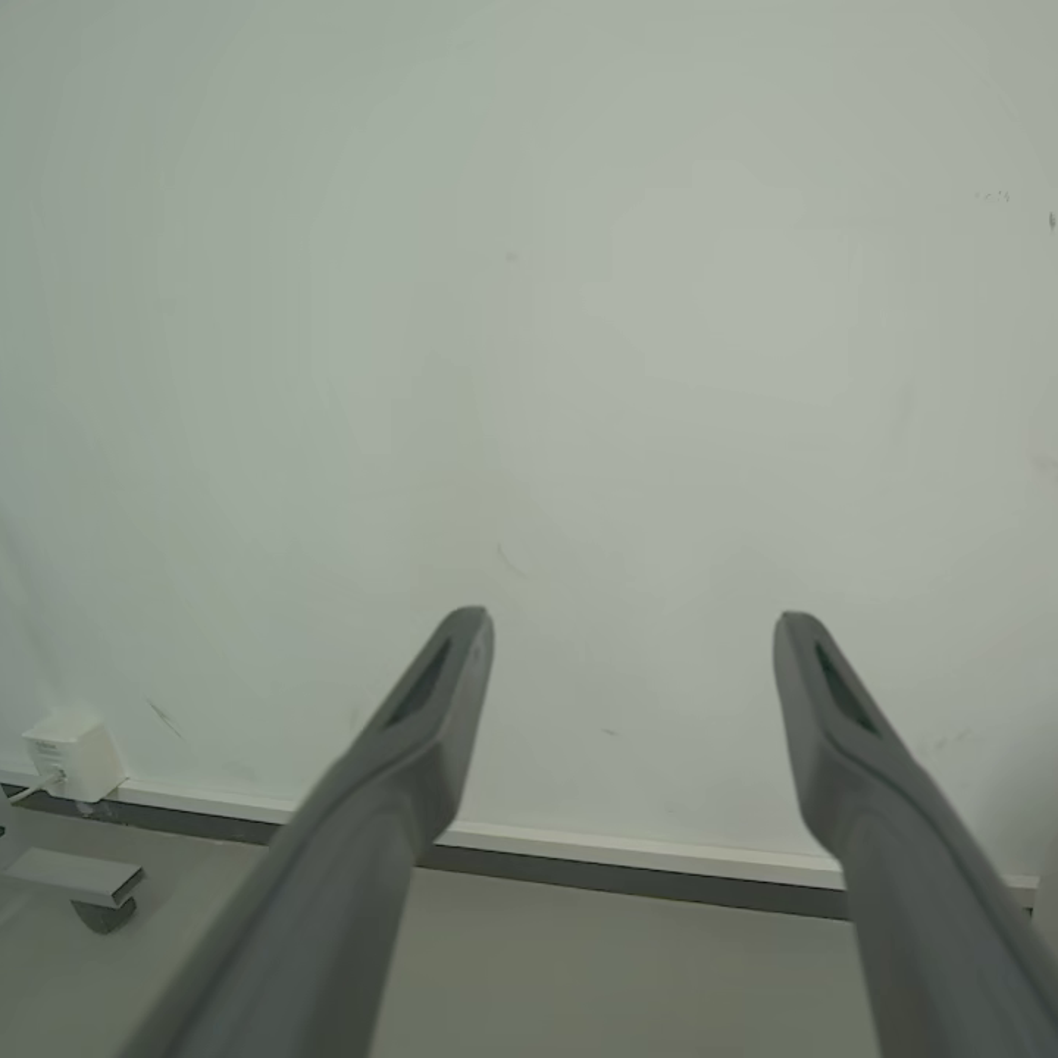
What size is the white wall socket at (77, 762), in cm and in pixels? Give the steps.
Real span ≈ 10.5 cm
Opposite edges: (54, 713), (95, 800)
Span in pixels = √((95 − 54)² + (800 − 713)²) = 96 px
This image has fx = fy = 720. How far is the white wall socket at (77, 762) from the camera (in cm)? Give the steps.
Distance from the camera = focal length × real span ÷ span in pixels = 720 × 10.5 ÷ 96 = 78.8 cm
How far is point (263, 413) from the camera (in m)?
0.58
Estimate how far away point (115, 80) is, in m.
0.49
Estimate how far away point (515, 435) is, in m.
0.54
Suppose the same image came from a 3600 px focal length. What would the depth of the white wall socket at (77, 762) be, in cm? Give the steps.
Distance from the camera = focal length × real span ÷ span in pixels = 3600 × 10.5 ÷ 96 = 393.8 cm
